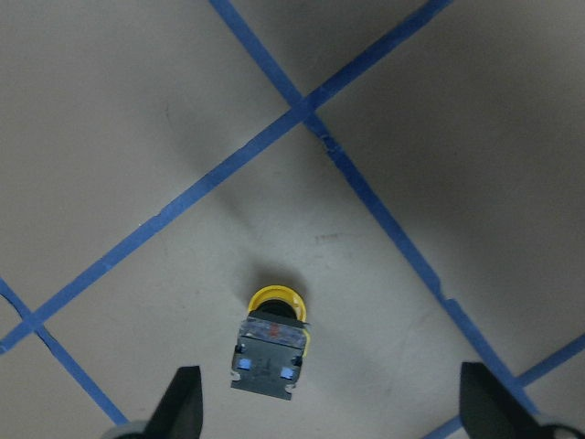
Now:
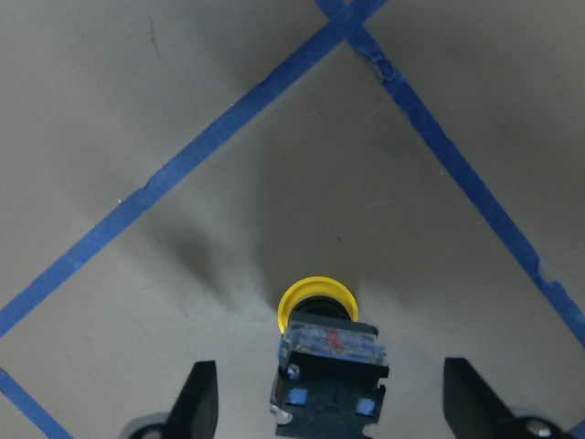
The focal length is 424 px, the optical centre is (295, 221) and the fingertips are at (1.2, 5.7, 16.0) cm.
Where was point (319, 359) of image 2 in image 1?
[260, 341]
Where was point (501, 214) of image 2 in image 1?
[412, 248]
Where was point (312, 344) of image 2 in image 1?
[256, 332]
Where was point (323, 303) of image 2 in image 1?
[277, 304]
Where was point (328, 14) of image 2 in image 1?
[290, 103]
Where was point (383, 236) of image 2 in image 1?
[325, 259]
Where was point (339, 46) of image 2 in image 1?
[297, 126]
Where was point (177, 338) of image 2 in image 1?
[177, 323]
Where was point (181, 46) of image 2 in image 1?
[187, 120]
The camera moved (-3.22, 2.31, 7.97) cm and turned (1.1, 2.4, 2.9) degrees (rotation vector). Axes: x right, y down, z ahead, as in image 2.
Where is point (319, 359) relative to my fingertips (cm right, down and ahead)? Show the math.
In image 1: (260, 341)
Lens distortion: small
Without the rotation = (260, 341) rotated by (-1.1, -2.4, -2.9) degrees = (248, 352)
Disparity in x = 248 - 319 = -71 px
Pixels from centre = 248 - 295 = -47 px
Depth = (focal length * move right - pixels from centre * move ahead) / disparity = (424 * (-3.22) - (-47) * 7.97) / (-71) = (-1365.28 - (-374.59)) / (-71) = -990.69 / (-71) = 14.0 cm
Right of the camera = (x - centre x) * depth / focal length = (319 - 295) * 14.0 / 424 = 0.8 cm
Down from the camera = (y - centre y) * depth / focal length = (359 - 221) * 14.0 / 424 = 4.6 cm
From the fingertips = (right, down, depth) - fingertips = (0.8, 4.6, 14.0) - (1.2, 5.7, 16.0) = (-0.4, -1.1, -2.0) cm
Between the fingers? maybe
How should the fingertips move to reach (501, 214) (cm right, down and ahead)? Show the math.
In image 1: (412, 248)
Lens distortion: small
Without the rotation = (412, 248) rotated by (-1.1, -2.4, -2.9) degrees = (395, 250)
Disparity in x = 395 - 501 = -106 px
Pixels from centre = 395 - 295 = 100 px
Depth = (focal length * move right - pixels from centre * move ahead) / disparity = (424 * (-3.22) - 100 * 7.97) / (-106) = (-1365.28 - 797) / (-106) = -2162.28 / (-106) = 20.4 cm
Right of the camera = (x - centre x) * depth / focal length = (501 - 295) * 20.4 / 424 = 9.9 cm
Down from the camera = (y - centre y) * depth / focal length = (214 - 221) * 20.4 / 424 = -0.3 cm
From the fingertips = (right, down, depth) - fingertips = (9.9, -0.3, 20.4) - (1.2, 5.7, 16.0) = (8.7, -6.0, 4.4) cm
Between the fingers? no
